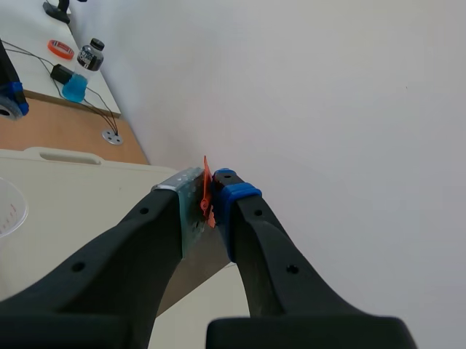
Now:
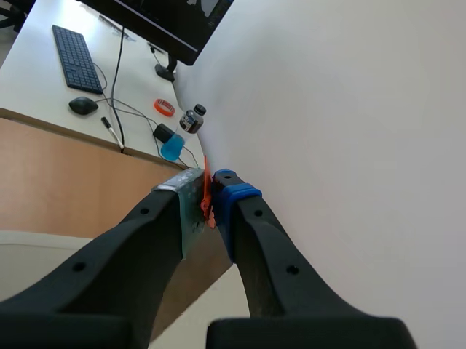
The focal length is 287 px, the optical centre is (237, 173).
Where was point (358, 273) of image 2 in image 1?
[254, 173]
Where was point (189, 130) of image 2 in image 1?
[89, 67]
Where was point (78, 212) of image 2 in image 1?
out of view
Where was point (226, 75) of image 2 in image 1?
[125, 12]
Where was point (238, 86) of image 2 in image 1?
[138, 23]
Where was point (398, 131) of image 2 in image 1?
[277, 48]
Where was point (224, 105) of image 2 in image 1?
[127, 44]
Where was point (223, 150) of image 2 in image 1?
[131, 90]
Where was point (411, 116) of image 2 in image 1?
[285, 33]
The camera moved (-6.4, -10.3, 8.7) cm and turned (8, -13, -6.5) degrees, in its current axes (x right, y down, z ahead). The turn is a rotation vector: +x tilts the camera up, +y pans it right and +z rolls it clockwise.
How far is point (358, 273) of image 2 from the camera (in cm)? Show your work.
Match in image 1: (254, 173)
Lens distortion: small
Corrected for the turn = (254, 173) rotated by (-8, 13, 6.5) degrees = (319, 220)
Disparity in y = 220 − 273 = -53 px
Pixels from centre = 220 − 173 = 47 px
Depth = (focal length × move down − pixels from centre × move ahead) / disparity = (287 × (-10.3) − 47 × 8.7) / (-53) = (-2956.1 − 408.9) / (-53) = -3365 / (-53) = 63.5 cm
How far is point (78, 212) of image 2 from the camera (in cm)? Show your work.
Match in image 1: out of view, so can't triangulate
Depth by eye ≈ 65.0 cm
